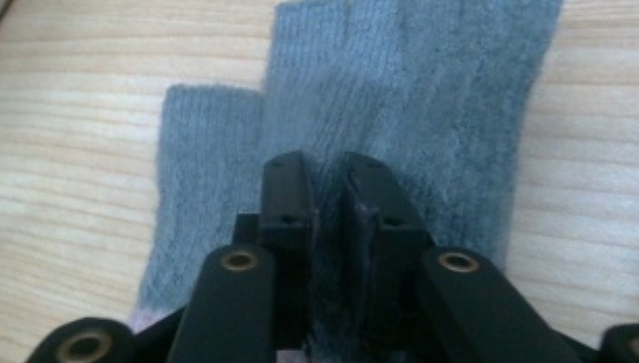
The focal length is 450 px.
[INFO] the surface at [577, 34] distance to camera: 5 inches
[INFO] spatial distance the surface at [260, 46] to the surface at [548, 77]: 3 inches
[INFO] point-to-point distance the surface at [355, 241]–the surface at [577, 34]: 4 inches
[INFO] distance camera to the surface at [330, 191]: 4 inches
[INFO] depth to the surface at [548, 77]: 5 inches
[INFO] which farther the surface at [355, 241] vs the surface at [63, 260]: the surface at [63, 260]
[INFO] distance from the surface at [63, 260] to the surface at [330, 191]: 3 inches
